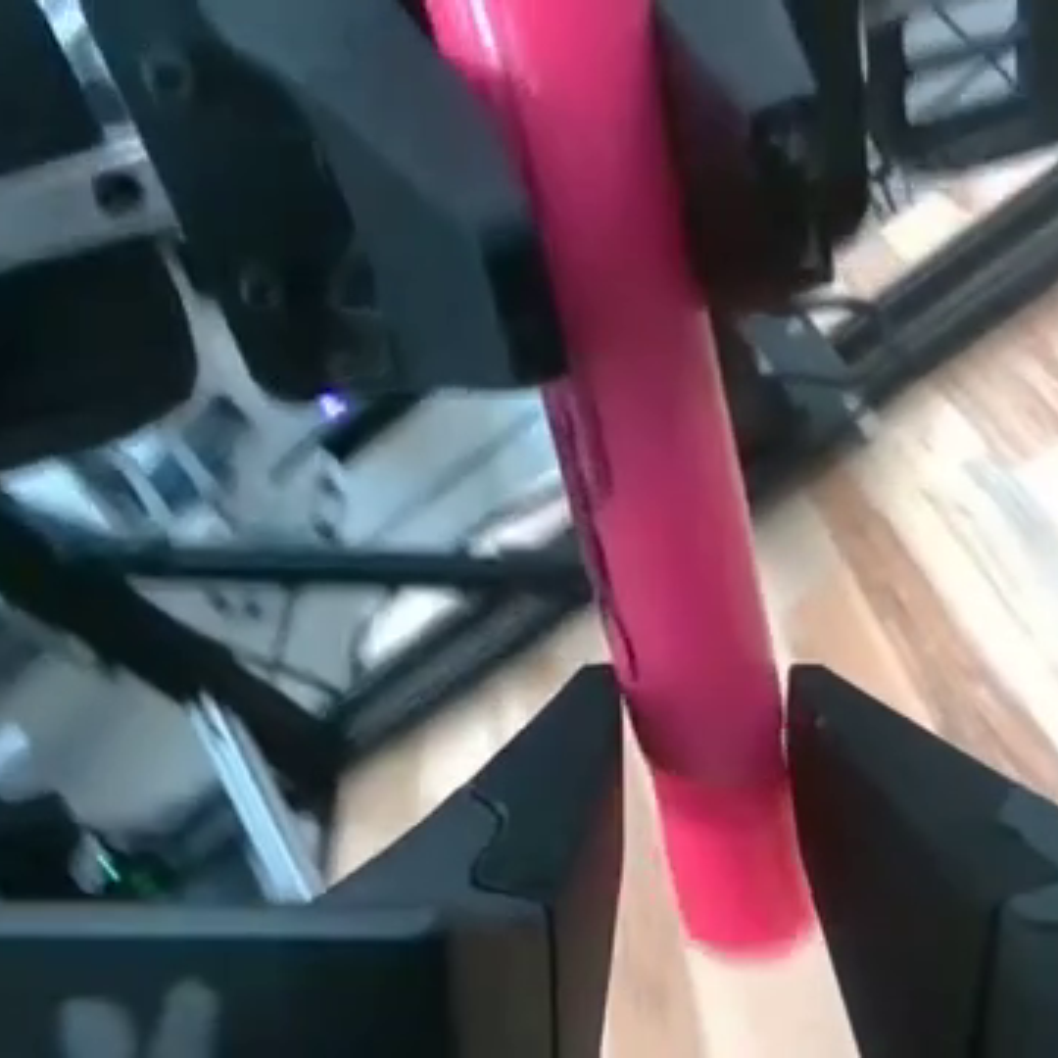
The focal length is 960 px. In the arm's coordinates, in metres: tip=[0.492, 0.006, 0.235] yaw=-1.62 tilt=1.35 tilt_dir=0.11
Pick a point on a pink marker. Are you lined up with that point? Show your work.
Pink marker: pixel (553, 57)
Going straight down, the gripper lands at: (705, 694)
Offset right in the image ≈ 0.026 m (as if seen from straight overhead; perspective puts the point's pixel left of the landing spot)
Offset up in the image ≈ 0.005 m
Image right, in the arm's axes = (cos(yaw), sin(yaw)) = (cos(-1.62), sin(-1.62)) = (-0.049, -0.999)
Image up, in the arm's axes = (-sin(yaw), cos(yaw)) = (0.999, -0.049)
Move = offset right × image right + offset up × image up = 0.026 × (-0.049, -0.999) + 0.005 × (0.999, -0.049) = (0.004, -0.026) m
New position = tip + move = (0.492, 0.006) + (0.004, -0.026) = (0.496, -0.020) m
Distance to move = √(0.004² + (-0.026)²) = 0.026 m
Lined up (within 0.02 m)? 0.026 ≥ 0.02, so no
